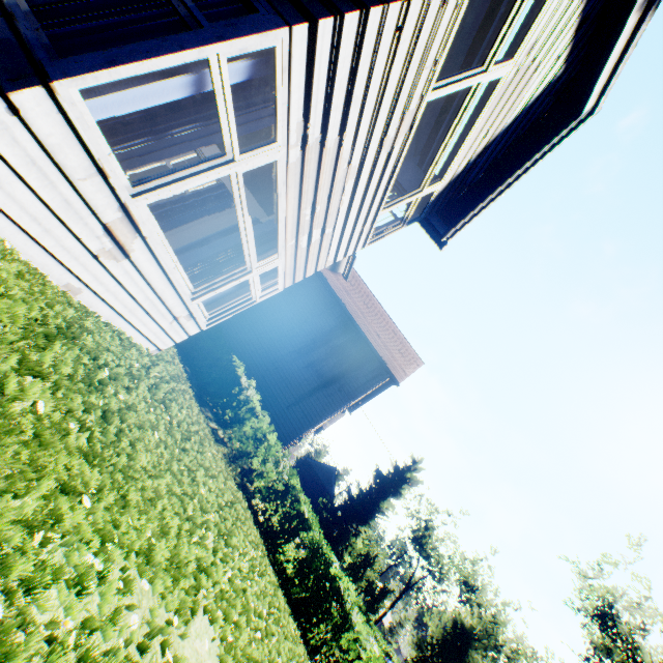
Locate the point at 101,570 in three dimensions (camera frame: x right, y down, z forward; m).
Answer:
(-1.44, 1.49, 2.07)

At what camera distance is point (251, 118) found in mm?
3336

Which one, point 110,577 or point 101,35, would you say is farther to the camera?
point 101,35

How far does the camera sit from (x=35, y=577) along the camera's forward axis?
1.57m

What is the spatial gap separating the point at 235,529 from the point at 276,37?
658 centimetres

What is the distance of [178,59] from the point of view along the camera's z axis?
7.19ft

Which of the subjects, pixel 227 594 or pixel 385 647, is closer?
pixel 227 594

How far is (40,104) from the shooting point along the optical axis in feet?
6.53

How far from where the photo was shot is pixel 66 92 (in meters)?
2.01

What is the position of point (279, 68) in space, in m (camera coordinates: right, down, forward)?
(-0.42, -2.09, 2.64)

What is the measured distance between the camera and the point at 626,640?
2312cm

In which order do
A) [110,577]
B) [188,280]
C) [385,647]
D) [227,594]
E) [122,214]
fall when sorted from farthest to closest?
[385,647], [188,280], [227,594], [122,214], [110,577]

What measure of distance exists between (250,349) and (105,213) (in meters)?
12.2

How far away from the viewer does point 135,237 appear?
3.24 metres

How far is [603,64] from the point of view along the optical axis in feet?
15.9

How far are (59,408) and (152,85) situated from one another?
2.34 metres

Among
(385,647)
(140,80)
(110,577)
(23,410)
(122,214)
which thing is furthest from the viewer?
(385,647)

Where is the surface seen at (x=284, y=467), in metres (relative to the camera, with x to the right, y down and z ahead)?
(-1.36, 3.94, 9.59)

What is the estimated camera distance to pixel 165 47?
2.17m

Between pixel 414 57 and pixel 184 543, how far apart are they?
551 centimetres

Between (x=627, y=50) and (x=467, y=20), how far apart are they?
2.96 meters

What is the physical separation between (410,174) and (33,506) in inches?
314

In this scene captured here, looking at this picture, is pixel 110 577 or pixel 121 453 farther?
pixel 121 453
